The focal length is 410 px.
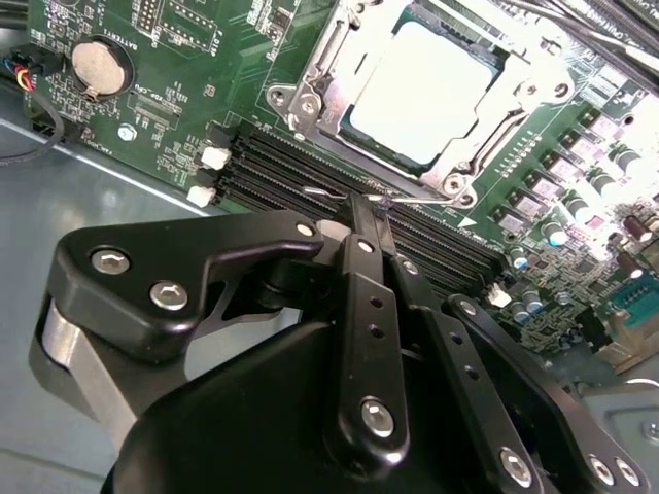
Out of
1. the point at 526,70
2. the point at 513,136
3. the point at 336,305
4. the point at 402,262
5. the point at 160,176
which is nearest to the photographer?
the point at 336,305

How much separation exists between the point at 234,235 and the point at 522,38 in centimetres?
12.5

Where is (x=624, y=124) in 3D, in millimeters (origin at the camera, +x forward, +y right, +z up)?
(160, 118, 48)

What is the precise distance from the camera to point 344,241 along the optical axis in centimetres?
11.9

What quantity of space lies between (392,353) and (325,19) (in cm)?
12.4

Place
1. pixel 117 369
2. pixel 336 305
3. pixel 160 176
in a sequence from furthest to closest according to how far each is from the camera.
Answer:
1. pixel 160 176
2. pixel 336 305
3. pixel 117 369

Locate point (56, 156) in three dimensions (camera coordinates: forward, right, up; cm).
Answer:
(17.3, -11.7, 3.8)

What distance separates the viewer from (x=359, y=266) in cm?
10.8

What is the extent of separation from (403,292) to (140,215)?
0.405 ft

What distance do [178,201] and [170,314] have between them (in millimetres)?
133

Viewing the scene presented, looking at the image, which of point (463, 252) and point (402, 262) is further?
point (463, 252)

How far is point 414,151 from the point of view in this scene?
0.165 m

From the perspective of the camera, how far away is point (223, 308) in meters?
0.100

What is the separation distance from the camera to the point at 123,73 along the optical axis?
15.7 cm

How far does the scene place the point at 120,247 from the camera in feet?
0.249

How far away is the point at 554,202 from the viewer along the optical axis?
18.3 centimetres

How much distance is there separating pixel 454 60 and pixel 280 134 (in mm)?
74

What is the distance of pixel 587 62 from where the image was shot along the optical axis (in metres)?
0.148

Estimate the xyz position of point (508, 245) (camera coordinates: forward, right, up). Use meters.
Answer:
(0.199, 0.088, 0.000)

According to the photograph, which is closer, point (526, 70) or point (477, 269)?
point (526, 70)

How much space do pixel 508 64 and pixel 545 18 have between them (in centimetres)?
1.9

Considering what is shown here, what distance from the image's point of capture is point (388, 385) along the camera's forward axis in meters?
0.070
